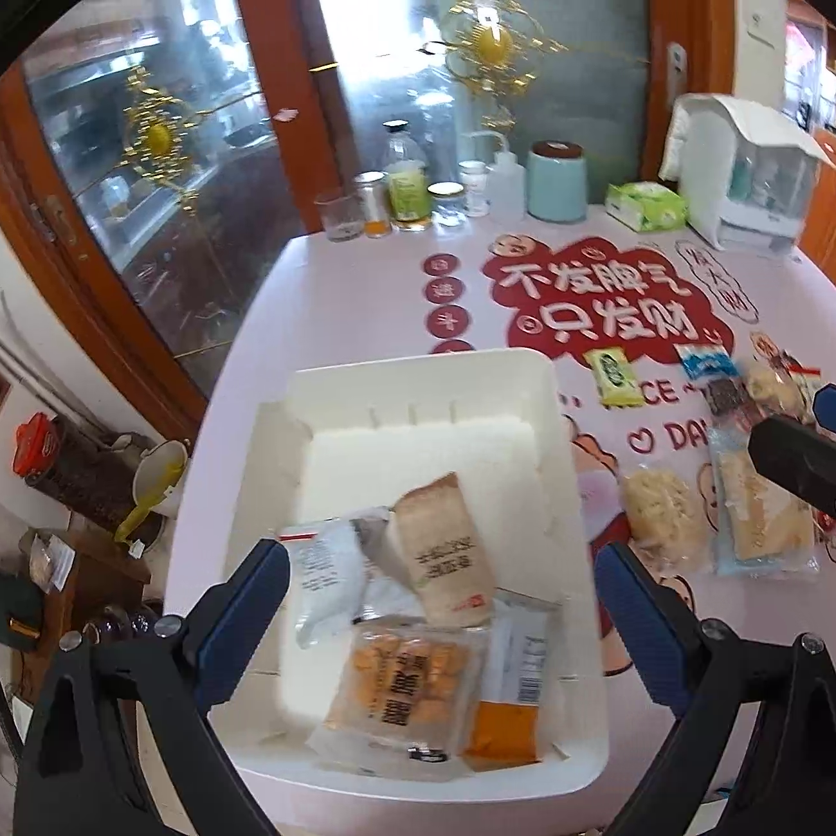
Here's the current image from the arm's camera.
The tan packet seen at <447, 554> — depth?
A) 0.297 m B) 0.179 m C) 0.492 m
A) 0.297 m

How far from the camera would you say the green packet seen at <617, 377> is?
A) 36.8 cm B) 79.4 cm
A) 36.8 cm

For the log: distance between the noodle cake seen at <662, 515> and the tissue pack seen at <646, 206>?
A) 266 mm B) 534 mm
B) 534 mm

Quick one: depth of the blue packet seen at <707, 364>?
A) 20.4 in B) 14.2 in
B) 14.2 in

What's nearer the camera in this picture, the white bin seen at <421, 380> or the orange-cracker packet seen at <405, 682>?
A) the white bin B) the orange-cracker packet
B) the orange-cracker packet

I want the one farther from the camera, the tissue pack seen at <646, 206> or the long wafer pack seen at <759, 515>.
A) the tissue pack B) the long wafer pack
A) the tissue pack

